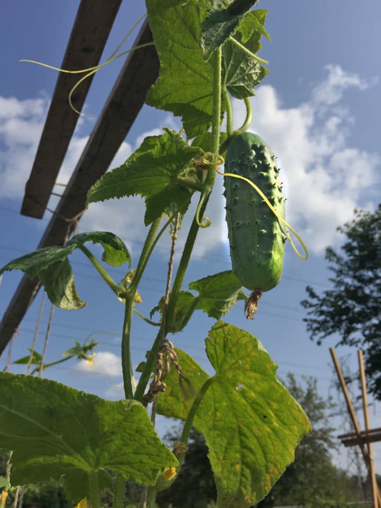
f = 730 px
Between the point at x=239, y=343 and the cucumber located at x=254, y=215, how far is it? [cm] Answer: approximately 10.4 centimetres
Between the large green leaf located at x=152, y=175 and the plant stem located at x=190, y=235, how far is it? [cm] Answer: approximately 5.0 centimetres
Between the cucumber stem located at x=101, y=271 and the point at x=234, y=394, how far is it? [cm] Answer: approximately 13.7 centimetres
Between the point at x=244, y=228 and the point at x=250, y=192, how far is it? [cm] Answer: approximately 2.5 centimetres
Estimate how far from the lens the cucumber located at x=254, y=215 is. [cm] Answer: approximately 47.0 centimetres
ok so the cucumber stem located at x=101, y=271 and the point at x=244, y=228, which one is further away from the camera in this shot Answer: the cucumber stem located at x=101, y=271
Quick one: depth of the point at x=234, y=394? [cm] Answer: approximately 52.8 centimetres
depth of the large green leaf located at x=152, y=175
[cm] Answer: approximately 50.8 centimetres
